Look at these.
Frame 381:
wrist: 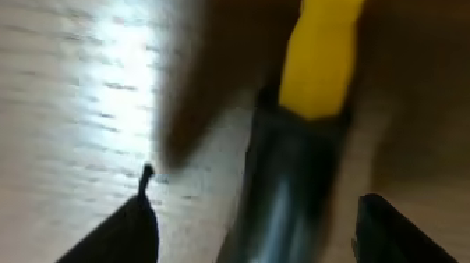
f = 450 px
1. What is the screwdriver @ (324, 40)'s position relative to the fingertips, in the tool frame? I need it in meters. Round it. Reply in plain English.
0.01 m to the right, 0.04 m up and 0.00 m back from the fingertips.
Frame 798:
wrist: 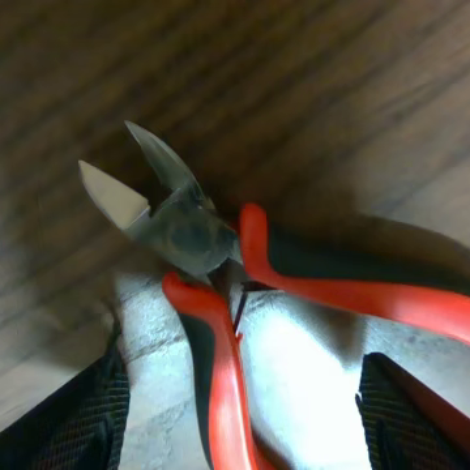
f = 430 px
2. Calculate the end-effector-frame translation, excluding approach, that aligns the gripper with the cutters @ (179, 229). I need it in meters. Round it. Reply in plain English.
0.01 m to the left and 0.04 m up to line up with the cutters @ (179, 229).
